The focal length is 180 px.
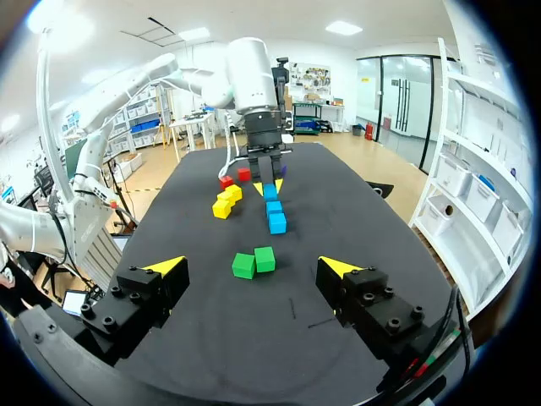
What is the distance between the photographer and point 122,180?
7.706ft

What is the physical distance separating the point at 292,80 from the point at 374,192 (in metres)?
4.460

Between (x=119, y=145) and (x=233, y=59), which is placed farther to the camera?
(x=119, y=145)

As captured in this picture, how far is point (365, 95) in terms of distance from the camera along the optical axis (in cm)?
365.8

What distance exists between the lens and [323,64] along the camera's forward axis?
352.6 centimetres

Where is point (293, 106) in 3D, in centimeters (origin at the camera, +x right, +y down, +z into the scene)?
(84.3, -214.5, 381.1)

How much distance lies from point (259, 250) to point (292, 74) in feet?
15.569

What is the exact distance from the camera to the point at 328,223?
37.2 centimetres

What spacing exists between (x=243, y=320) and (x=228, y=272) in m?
0.092

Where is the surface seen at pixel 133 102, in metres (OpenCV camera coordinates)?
(-3.221, -2.430, 3.326)

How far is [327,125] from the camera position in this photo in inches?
164.38

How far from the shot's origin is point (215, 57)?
308.9 cm

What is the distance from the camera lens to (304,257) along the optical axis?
0.990 feet

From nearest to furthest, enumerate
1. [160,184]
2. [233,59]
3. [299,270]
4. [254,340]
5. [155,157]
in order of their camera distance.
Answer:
[254,340] < [299,270] < [233,59] < [160,184] < [155,157]

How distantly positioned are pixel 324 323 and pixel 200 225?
1.038 feet

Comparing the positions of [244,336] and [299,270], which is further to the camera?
[299,270]

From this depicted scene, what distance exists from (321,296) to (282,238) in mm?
143

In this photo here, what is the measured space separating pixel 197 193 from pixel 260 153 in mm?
230

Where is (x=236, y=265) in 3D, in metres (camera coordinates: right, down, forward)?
(-0.034, 0.107, 0.262)

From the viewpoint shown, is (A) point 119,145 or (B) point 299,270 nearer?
(B) point 299,270

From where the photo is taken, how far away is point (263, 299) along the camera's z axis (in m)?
0.237

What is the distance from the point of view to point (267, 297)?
240mm

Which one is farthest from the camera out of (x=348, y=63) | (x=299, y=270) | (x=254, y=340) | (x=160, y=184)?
(x=348, y=63)
